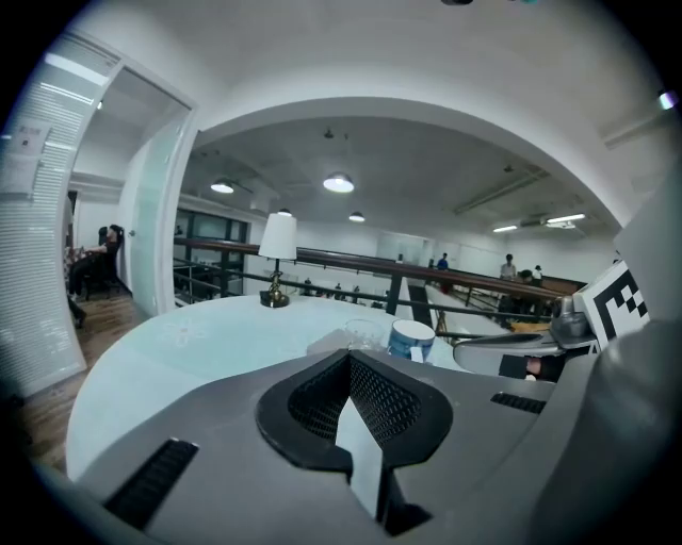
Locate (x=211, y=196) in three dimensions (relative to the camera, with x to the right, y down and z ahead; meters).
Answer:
(-3.315, -1.889, 3.125)

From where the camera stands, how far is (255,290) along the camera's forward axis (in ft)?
15.391

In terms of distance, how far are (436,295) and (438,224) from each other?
7.683ft

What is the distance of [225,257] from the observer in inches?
42.93

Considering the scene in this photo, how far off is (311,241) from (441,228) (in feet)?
14.531

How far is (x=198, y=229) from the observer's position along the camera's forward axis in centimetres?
337.7

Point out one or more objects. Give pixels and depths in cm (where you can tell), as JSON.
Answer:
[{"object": "small table lamp", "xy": [279, 257], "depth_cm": 57.7}, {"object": "clear glass", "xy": [362, 333]}]

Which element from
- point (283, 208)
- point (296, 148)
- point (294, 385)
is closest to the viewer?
point (294, 385)

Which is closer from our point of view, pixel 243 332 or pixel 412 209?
pixel 243 332

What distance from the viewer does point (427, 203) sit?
15.469 feet

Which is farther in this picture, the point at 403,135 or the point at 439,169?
the point at 439,169

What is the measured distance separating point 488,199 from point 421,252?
101.56 inches

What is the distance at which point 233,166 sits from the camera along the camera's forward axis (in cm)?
318.0

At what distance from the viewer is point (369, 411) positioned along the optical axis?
0.076 meters

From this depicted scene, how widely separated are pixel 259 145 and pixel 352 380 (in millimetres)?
4115

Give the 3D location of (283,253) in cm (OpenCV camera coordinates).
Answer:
(-22.9, -6.9, 58.4)

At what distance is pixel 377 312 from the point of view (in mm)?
739

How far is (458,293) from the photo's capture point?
13.828 ft
